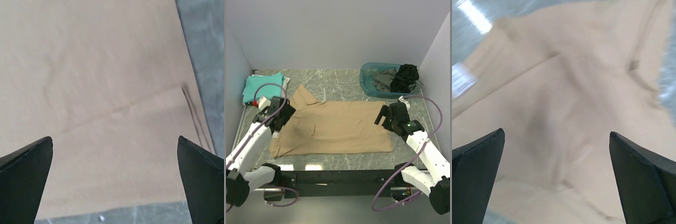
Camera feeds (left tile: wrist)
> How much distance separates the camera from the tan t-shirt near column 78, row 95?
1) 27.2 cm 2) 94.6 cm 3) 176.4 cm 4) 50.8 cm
1) 27.2 cm
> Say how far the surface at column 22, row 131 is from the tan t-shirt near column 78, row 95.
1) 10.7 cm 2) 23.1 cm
1) 10.7 cm
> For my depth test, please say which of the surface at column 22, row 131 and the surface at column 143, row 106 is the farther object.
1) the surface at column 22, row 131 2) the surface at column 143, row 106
1) the surface at column 22, row 131
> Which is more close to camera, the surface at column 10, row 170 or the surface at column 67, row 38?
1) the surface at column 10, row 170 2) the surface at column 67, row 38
1) the surface at column 10, row 170
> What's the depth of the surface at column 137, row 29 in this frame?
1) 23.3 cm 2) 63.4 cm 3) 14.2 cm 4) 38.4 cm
1) 23.3 cm
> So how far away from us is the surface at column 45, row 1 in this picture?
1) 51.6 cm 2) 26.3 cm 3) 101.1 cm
2) 26.3 cm
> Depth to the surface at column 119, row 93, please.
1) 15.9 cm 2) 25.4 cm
2) 25.4 cm
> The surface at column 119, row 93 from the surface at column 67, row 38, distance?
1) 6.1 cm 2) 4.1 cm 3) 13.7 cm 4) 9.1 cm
4) 9.1 cm
